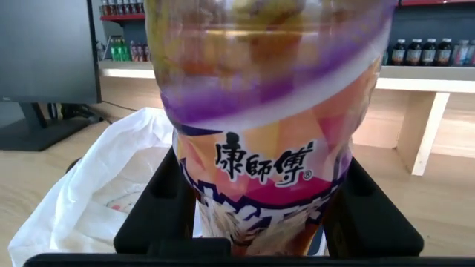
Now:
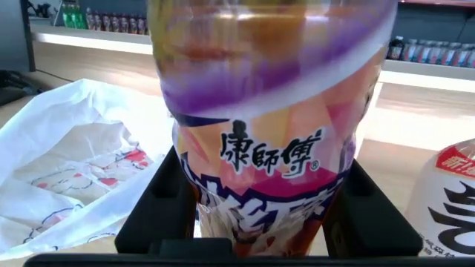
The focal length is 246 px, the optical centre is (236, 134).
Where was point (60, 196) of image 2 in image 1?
hidden
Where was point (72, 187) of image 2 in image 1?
hidden
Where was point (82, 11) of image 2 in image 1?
[127, 44]
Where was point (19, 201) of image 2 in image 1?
[99, 222]
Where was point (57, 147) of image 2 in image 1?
[124, 170]
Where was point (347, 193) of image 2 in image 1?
on the gripper
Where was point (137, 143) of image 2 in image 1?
hidden
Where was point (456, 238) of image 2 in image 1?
out of view
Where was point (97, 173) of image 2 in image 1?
hidden
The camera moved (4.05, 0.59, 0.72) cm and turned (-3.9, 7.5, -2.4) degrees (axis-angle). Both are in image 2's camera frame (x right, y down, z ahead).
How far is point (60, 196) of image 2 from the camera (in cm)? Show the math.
Match in image 1: hidden, so can't triangulate
Depth by eye ~ 34.1 cm
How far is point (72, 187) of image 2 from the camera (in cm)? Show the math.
Match in image 1: hidden, so can't triangulate
Depth by eye ~ 36.5 cm
